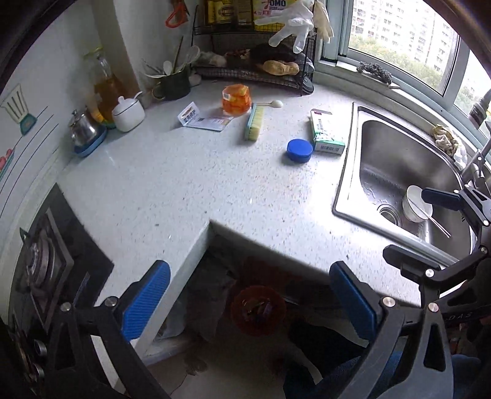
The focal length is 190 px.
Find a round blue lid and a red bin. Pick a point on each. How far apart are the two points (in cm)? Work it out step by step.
Round blue lid: pixel (299, 150), depth ≈ 29.7 cm
Red bin: pixel (257, 310), depth ≈ 82.5 cm
Offset in the image plane ≈ 60.8 cm
Depth offset = 82.5 − 29.7 = 52.8 cm
Total distance = √(offset in the image plane² + depth offset²) = √(60.8² + 52.8²) = 80.5 cm
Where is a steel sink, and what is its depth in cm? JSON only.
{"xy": [396, 144], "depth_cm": 42.5}
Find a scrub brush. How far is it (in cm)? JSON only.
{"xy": [254, 121], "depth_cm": 32.5}
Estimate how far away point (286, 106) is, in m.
0.413
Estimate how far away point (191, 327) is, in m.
0.700
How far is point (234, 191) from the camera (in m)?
0.285
